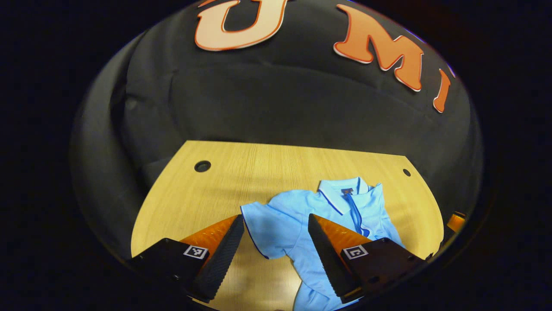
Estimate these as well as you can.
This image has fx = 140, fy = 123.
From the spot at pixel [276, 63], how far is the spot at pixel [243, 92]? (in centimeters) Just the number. 13.4
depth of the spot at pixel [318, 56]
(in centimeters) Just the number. 24.7
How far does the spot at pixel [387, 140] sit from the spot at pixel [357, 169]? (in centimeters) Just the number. 24.2
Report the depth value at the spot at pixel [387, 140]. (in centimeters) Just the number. 44.8
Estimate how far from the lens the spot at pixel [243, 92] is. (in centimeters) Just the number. 35.0
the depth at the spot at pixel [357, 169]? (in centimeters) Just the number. 42.3
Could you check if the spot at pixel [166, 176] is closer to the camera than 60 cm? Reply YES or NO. YES
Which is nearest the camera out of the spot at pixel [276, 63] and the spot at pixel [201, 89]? spot at pixel [276, 63]
